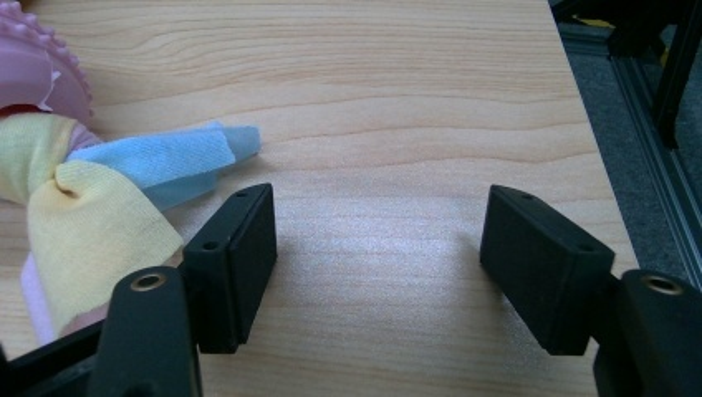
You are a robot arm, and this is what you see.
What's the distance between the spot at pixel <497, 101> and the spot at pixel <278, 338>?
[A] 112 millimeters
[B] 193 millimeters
A
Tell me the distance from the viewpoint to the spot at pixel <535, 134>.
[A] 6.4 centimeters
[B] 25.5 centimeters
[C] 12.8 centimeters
C
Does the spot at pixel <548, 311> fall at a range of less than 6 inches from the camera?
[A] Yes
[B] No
A
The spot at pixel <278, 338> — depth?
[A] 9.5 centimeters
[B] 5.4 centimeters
A
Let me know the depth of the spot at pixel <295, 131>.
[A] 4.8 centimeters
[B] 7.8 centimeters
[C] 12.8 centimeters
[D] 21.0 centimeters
C
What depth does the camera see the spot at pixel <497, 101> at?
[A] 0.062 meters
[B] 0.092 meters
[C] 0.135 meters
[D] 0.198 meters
C
